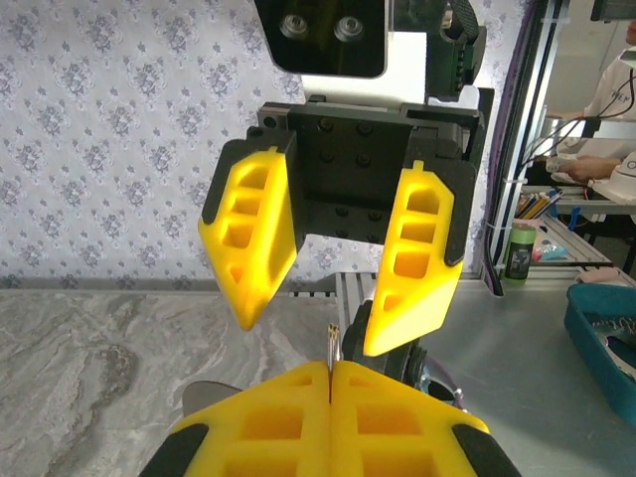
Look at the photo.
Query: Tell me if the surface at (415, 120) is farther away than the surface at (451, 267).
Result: yep
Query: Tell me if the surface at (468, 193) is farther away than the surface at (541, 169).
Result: nope
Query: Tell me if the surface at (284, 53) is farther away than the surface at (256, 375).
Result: nope
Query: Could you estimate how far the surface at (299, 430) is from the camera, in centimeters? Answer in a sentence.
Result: By my estimate, the surface at (299, 430) is 7.0 cm from the camera.
